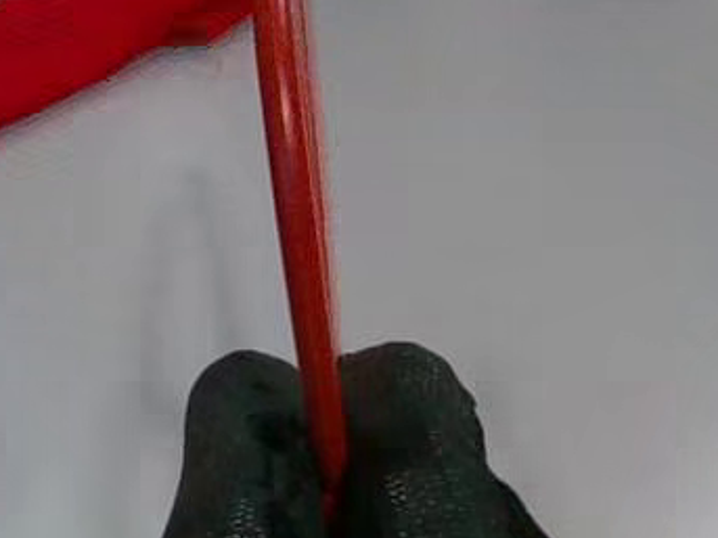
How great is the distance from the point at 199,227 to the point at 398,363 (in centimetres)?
26.0

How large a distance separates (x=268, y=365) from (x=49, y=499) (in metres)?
0.144

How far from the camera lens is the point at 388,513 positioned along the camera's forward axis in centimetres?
6.5

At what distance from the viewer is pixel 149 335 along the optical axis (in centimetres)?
26.7

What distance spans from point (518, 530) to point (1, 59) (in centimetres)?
43.0

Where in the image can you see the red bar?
[292,158]

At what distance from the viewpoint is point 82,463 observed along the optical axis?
8.46 inches

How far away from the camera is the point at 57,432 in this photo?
0.223 m

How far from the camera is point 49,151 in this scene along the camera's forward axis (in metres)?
0.370

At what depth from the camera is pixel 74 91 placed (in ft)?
1.465

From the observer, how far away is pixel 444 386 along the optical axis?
8.1 cm

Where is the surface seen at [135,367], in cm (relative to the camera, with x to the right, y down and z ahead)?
(-6.9, 3.0, 25.2)

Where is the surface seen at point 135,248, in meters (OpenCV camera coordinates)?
(-0.084, -0.008, 0.311)

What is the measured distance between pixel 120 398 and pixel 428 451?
18.7 centimetres

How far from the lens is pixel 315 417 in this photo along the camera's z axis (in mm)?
76
